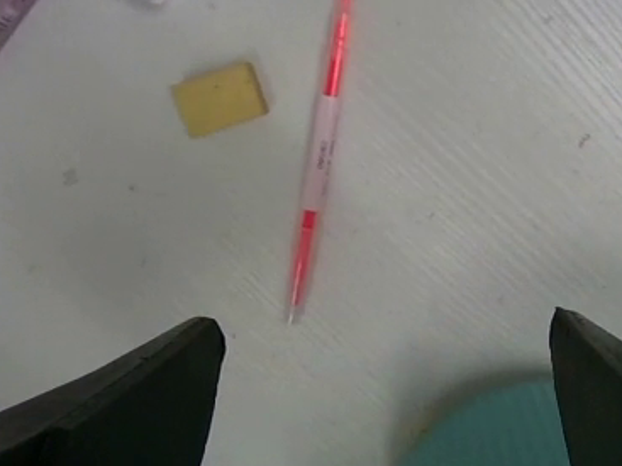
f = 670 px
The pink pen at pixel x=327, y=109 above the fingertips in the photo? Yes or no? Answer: Yes.
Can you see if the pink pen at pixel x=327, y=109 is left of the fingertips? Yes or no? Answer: yes
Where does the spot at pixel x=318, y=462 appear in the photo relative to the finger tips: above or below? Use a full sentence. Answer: The spot at pixel x=318, y=462 appears below the finger tips in the photo.
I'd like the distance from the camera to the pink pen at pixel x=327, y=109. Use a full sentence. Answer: The z-distance from the camera to the pink pen at pixel x=327, y=109 is 11.0 inches.
